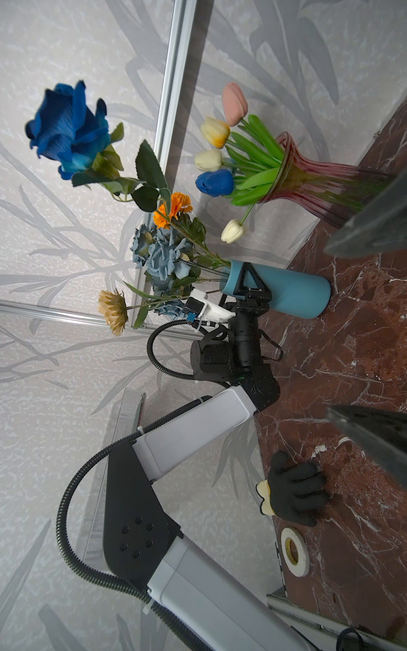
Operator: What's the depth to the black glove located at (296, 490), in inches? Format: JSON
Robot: {"estimate_in": 18.3}
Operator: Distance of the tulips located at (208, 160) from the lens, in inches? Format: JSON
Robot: {"estimate_in": 14.9}
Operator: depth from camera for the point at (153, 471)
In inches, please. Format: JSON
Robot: {"estimate_in": 10.9}
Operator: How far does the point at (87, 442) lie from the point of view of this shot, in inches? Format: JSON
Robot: {"estimate_in": 24.3}
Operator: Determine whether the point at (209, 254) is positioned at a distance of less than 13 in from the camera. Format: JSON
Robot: {"estimate": false}
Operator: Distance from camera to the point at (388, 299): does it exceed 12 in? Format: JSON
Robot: {"estimate": true}
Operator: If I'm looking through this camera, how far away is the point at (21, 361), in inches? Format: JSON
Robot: {"estimate_in": 27.4}
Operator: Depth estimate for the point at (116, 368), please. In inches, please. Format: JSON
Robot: {"estimate_in": 30.5}
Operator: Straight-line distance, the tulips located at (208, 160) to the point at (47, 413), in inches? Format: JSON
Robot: {"estimate_in": 27.6}
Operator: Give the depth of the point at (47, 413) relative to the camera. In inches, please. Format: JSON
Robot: {"estimate_in": 24.8}
